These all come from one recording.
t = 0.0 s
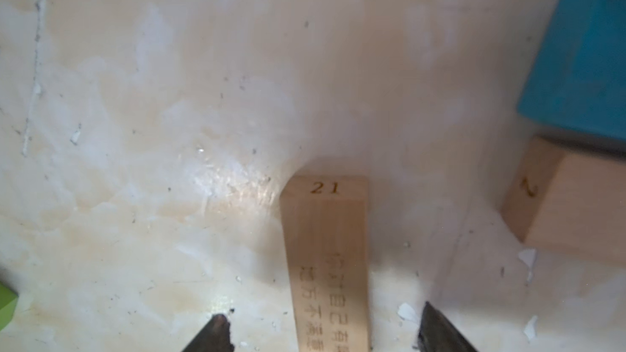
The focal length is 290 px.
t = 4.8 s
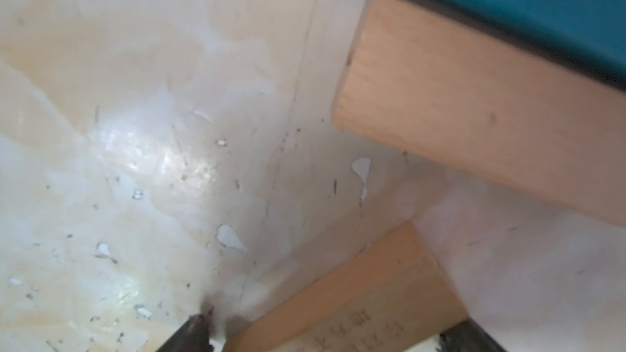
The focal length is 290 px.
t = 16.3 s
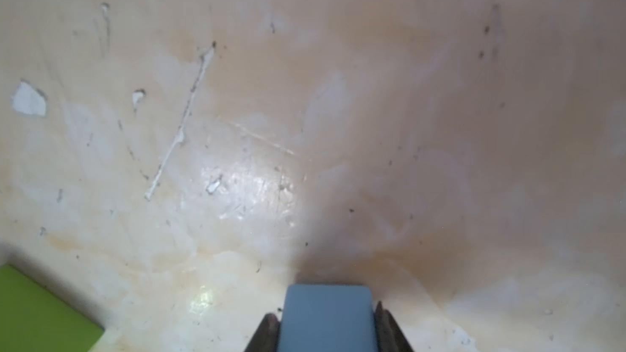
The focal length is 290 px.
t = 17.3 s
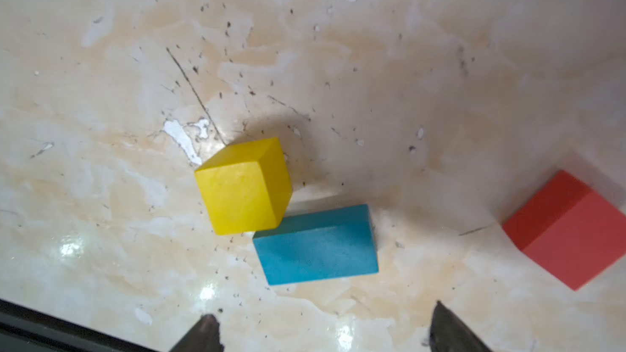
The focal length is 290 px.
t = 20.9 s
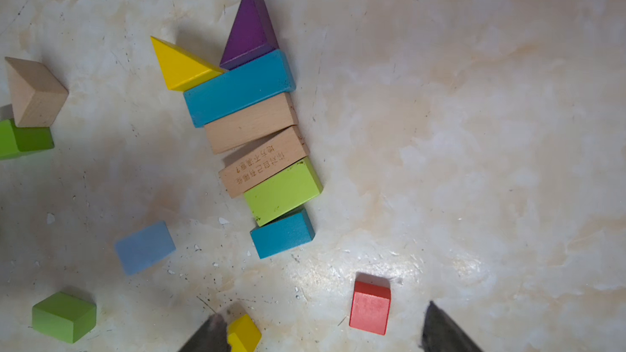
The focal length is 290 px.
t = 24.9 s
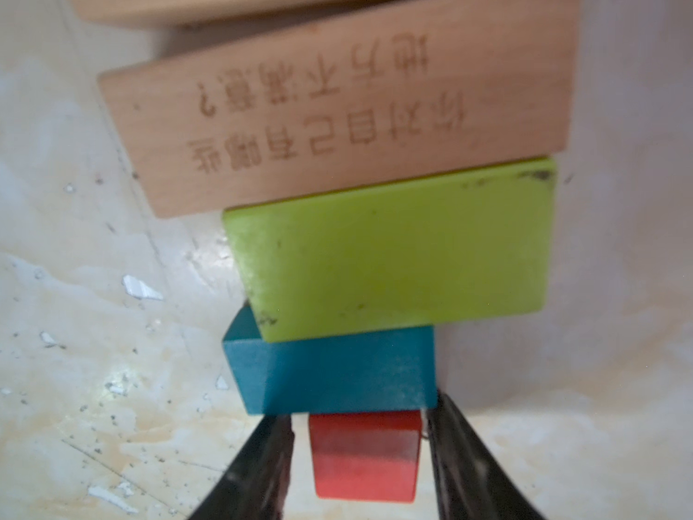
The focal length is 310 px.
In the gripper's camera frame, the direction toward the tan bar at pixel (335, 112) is up.
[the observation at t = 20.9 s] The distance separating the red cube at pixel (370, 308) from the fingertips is 15.1 cm.
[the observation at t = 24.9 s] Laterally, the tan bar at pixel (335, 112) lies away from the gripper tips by 0.5 cm left.
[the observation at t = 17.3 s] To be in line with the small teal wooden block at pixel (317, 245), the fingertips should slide 0.5 cm left.
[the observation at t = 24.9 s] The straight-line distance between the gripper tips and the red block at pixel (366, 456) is 1.1 cm.
